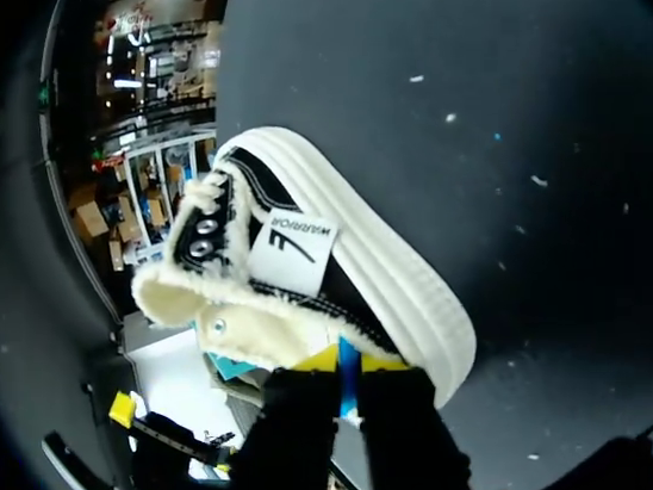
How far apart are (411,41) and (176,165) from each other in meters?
2.721

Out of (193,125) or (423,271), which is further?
(193,125)

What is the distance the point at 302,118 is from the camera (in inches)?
6.39

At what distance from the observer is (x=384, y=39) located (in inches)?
3.35

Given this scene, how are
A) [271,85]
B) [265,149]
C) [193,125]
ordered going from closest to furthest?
[265,149] < [271,85] < [193,125]

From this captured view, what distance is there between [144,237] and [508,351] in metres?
3.164

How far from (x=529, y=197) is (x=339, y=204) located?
0.087 m

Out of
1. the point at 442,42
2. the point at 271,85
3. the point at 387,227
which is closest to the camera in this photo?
the point at 442,42

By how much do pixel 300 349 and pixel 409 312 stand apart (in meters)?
0.085

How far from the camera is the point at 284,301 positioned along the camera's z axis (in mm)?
99

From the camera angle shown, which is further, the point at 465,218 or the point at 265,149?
the point at 265,149

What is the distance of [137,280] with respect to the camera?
0.110 m

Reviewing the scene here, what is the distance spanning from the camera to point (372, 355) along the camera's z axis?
0.280 ft

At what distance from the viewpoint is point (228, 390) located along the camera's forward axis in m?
1.668

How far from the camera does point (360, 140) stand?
0.121 metres

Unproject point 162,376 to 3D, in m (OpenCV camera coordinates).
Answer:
(-2.496, 1.924, 2.764)

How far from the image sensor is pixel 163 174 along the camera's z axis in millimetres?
2100

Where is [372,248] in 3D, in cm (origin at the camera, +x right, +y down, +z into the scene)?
(2.0, 0.2, 10.6)

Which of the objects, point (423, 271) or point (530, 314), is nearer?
point (530, 314)

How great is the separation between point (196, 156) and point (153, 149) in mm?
501

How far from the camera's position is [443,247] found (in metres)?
0.097

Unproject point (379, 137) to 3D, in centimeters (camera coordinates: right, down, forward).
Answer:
(2.5, -5.1, 11.0)

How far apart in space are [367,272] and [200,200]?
0.104 m
